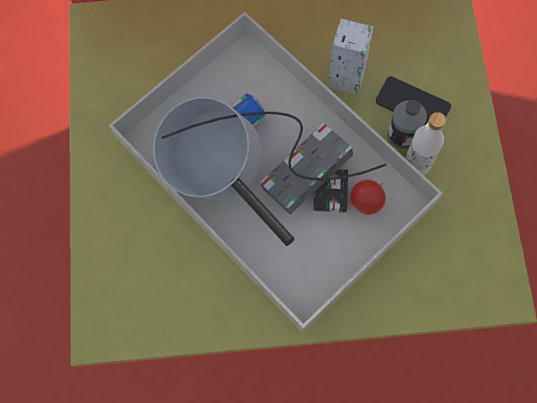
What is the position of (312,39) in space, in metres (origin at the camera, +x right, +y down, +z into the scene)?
(0.103, -0.379, 1.691)

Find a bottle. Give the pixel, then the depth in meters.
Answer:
(406, 122), 1.495 meters

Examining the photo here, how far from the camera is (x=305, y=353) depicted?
2.149 meters

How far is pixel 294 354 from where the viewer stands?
2149 millimetres

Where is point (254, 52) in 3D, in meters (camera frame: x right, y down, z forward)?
(-0.032, -0.346, 1.682)

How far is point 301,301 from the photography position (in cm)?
149.9

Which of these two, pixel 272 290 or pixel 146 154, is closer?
pixel 272 290

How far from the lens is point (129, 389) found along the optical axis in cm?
213.4

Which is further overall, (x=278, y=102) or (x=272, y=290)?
(x=278, y=102)

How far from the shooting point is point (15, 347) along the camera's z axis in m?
2.182

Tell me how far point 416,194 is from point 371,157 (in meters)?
0.128

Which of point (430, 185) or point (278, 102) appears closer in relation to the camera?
point (430, 185)

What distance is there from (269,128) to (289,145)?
61mm

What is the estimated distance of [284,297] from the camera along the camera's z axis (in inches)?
59.18

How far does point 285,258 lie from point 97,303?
40.5 centimetres

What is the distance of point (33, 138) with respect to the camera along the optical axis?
94.15 inches

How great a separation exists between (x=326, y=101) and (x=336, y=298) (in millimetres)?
444

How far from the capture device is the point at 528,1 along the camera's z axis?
2.490m
